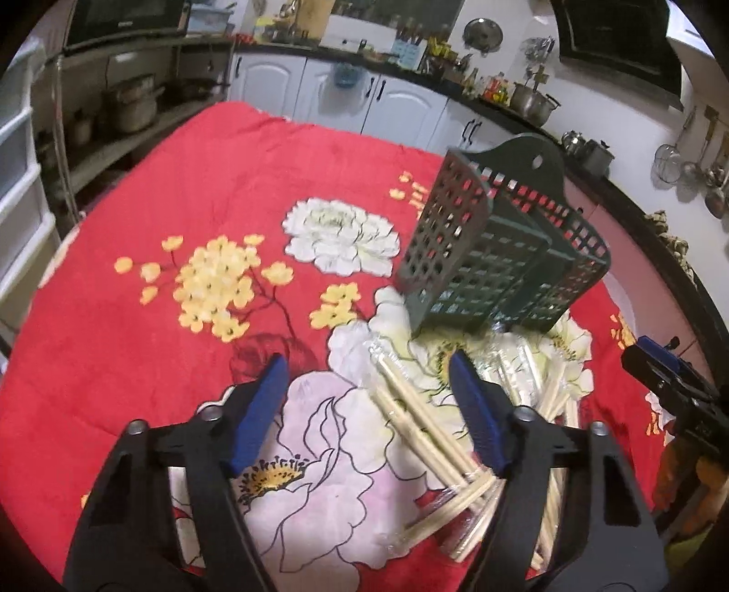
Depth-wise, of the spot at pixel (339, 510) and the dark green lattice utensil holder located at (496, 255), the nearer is the spot at pixel (339, 510).
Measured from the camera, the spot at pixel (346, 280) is 219 millimetres away.
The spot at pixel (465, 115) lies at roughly 1106 millimetres from the camera.
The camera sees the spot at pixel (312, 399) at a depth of 150 millimetres.
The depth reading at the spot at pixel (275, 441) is 127 millimetres.
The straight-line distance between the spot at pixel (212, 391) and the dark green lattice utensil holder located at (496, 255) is 189 millimetres.
